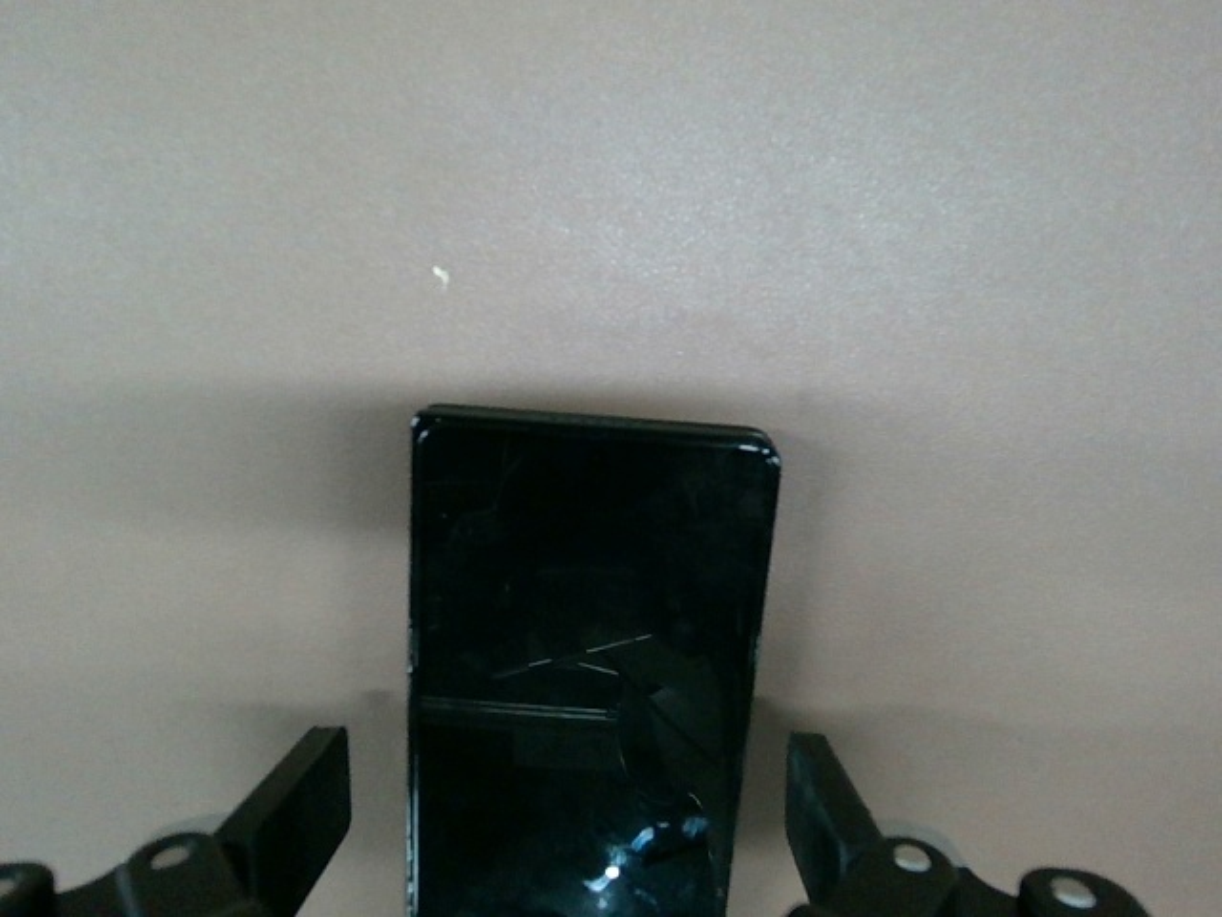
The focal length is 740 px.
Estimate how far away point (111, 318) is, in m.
0.149
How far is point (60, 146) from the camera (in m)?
0.144
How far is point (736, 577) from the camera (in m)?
0.140
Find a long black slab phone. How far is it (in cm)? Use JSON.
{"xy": [592, 574], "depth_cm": 14.0}
